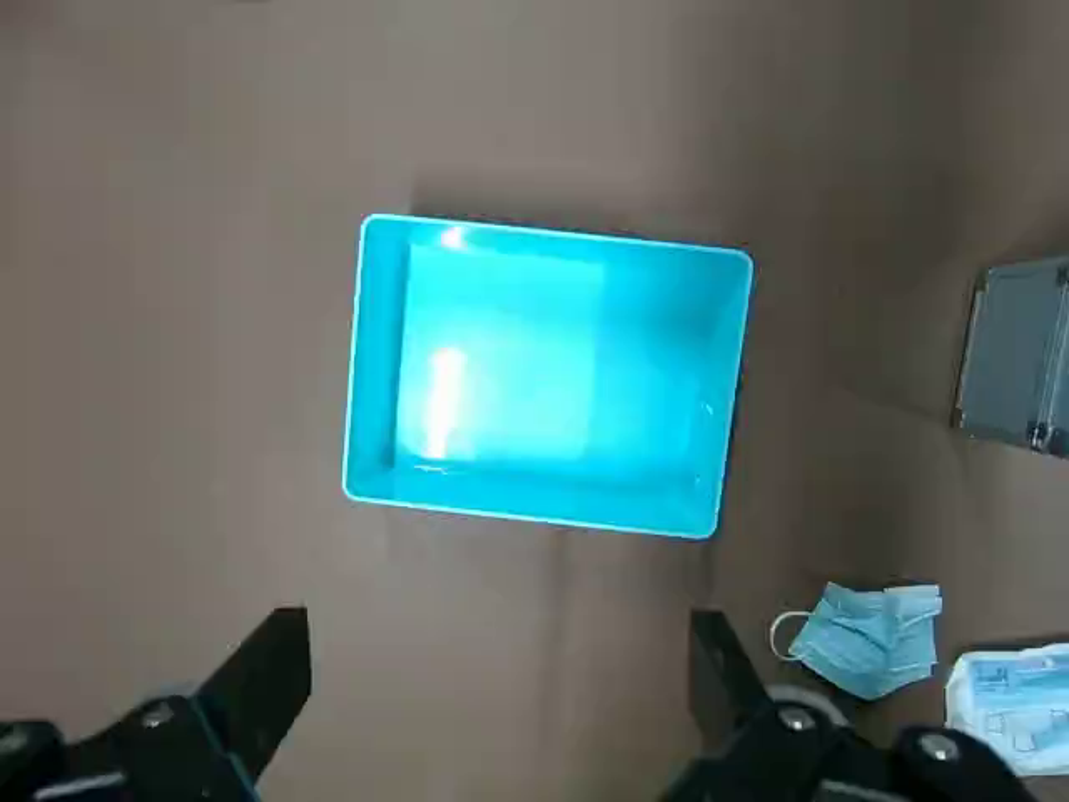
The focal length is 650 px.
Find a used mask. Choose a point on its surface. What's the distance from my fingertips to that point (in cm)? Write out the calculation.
Where the fingertips would meet: at (503, 620), depth ≈ 15.6 cm
Used mask: at (869, 640), depth ≈ 64.0 cm
Forward = object depth − fingertip depth = 64.0 − 15.6 = 48.4 cm
Right of the fingertips ≈ 33.9 cm
Down from the fingertips ≈ 17.9 cm
Total distance = √(forward² + right² + down²) = √(48.4² + 33.9² + 17.9²) = 61.7 cm
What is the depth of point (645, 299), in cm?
61.3
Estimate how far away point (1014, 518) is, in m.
0.63
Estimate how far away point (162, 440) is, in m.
0.64
